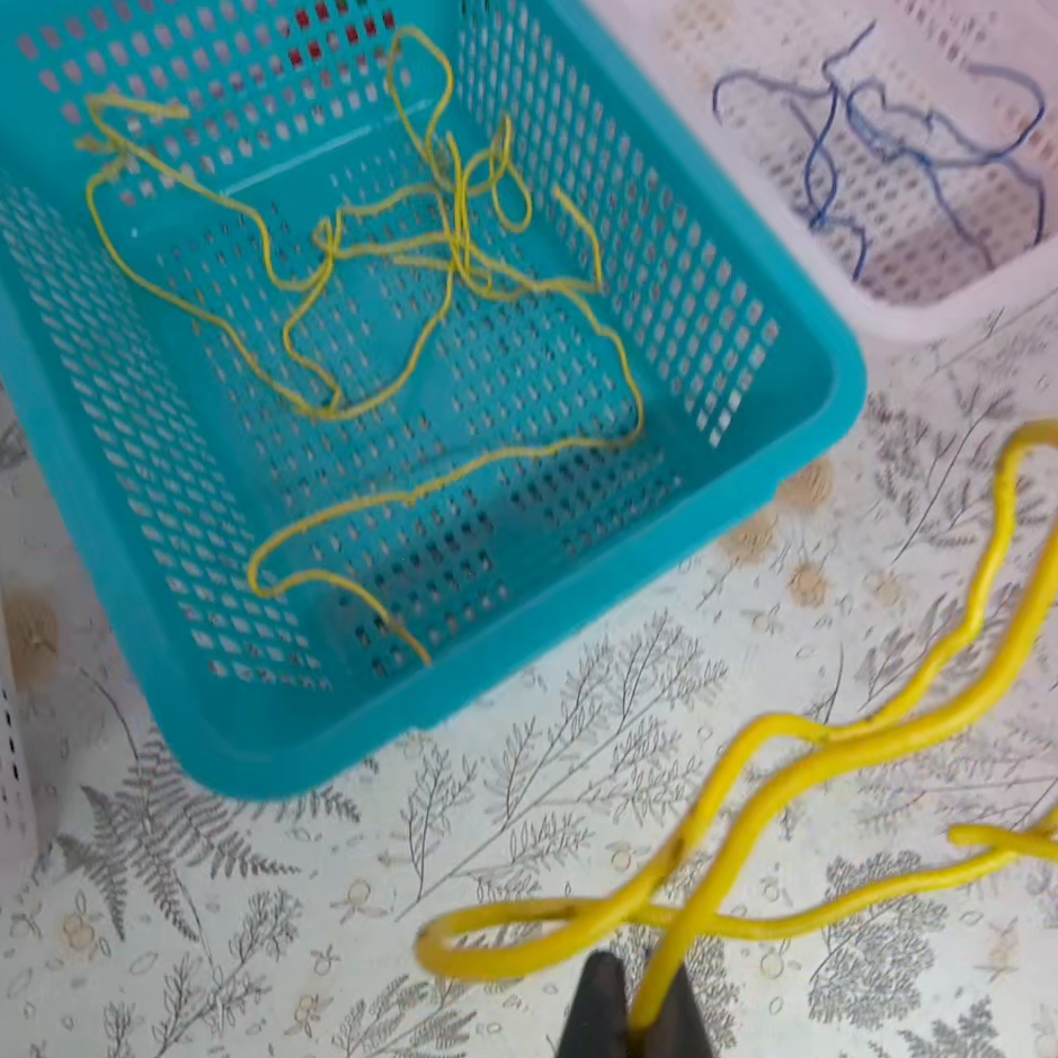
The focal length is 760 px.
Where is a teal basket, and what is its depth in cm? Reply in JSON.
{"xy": [828, 375], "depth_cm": 27.8}
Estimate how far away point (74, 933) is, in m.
0.296
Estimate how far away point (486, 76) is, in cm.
39.0
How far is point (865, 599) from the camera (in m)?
0.360
